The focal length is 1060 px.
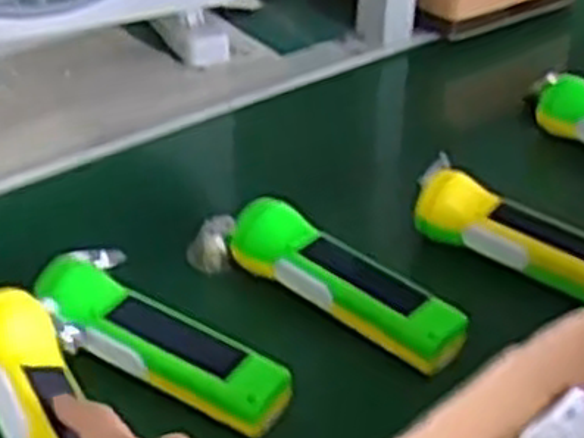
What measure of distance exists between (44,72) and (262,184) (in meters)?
0.270

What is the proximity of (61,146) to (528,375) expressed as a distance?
45.8cm

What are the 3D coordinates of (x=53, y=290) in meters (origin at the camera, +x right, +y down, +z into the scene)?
(-0.146, 0.044, 0.646)

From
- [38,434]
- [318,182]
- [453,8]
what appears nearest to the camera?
[38,434]

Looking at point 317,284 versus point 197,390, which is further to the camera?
point 317,284

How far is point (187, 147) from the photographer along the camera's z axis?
109.0 centimetres

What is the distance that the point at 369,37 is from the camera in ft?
3.423

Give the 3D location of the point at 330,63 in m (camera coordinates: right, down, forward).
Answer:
(0.037, -0.152, 1.036)

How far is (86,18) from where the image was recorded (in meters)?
0.969

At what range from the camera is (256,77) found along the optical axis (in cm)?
100.8

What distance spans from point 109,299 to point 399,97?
0.523 m

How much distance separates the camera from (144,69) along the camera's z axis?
0.985 m

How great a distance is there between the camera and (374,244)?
115.4 centimetres

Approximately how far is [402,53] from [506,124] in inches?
5.85

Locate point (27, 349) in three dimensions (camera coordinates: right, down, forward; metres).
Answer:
(-0.139, 0.068, 0.552)

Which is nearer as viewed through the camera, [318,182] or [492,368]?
[492,368]

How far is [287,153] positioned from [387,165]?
0.107m

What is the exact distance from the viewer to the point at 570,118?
35.09 inches

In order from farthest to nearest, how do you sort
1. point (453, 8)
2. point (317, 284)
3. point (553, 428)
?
point (453, 8) > point (317, 284) > point (553, 428)

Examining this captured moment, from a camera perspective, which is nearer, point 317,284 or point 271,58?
point 317,284

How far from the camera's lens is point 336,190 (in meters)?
1.138

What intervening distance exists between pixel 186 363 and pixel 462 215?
24.3 cm

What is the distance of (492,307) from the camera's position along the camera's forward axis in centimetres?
77.4
